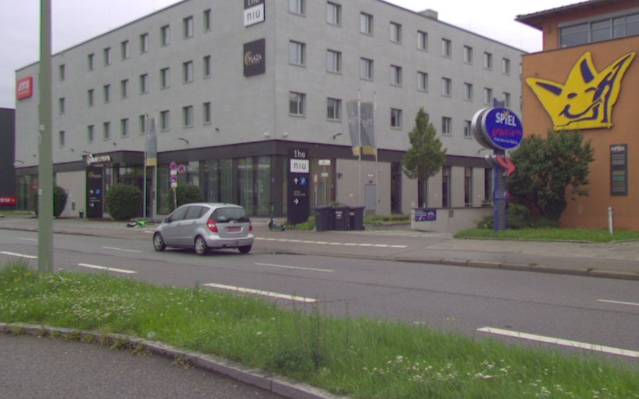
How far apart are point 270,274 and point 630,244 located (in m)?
10.3

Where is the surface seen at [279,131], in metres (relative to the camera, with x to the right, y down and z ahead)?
(-2.33, -3.97, 37.21)

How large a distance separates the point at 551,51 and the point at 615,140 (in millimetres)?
4960

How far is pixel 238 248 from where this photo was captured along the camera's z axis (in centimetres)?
1830

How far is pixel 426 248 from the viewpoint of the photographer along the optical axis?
18627 mm

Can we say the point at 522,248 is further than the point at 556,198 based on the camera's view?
No

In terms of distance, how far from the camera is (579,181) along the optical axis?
24.6m

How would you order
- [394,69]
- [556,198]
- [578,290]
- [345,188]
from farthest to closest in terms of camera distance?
[394,69] > [345,188] > [556,198] > [578,290]

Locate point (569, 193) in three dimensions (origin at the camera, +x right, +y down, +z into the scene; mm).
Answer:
(11006, -236, 26398)

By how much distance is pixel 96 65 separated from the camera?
181 ft

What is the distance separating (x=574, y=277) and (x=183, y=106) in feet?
120

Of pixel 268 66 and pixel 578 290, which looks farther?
pixel 268 66

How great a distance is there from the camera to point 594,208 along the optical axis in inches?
1009

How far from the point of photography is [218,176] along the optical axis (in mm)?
41541

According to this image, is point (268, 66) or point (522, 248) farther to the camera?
point (268, 66)

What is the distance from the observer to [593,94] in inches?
1003

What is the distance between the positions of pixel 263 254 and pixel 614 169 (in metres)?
15.5

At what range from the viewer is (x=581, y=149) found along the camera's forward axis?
2358 centimetres

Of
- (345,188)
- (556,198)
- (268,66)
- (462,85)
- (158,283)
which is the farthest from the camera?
(462,85)

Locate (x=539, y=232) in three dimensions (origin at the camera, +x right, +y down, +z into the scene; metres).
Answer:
(7.32, 1.08, 19.99)

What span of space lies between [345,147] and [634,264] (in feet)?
94.5

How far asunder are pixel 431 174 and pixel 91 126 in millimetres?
33885

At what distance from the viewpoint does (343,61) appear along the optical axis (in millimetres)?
41033
